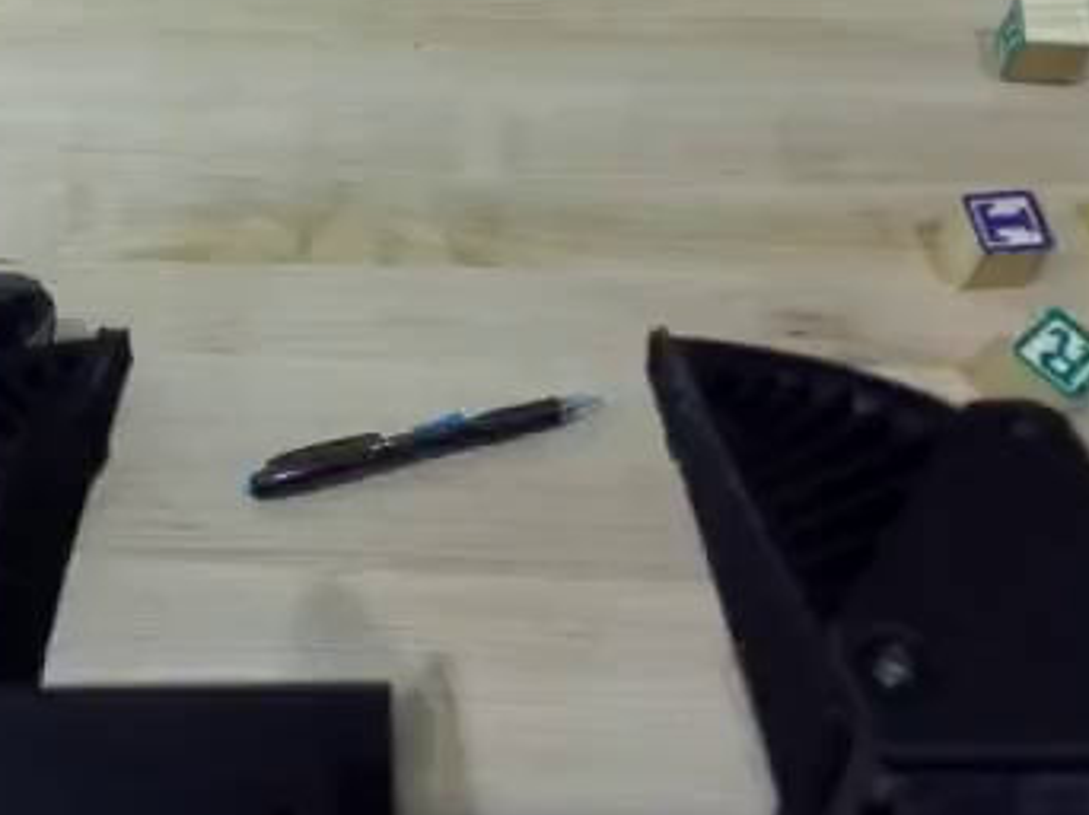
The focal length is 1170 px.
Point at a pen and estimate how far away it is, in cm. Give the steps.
Location: (358, 456)
Edge pixels: (251, 484), (590, 396)
Span in the image = √((590 - 251)² + (484 - 396)²) = 350 px
Physical span ≈ 14.1 cm
Distance from the camera = focal length · physical span / span in the image = 1170 · 14.1 / 350 = 47.1 cm
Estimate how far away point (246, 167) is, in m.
0.56
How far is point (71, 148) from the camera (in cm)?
57.3
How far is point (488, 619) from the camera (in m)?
0.44
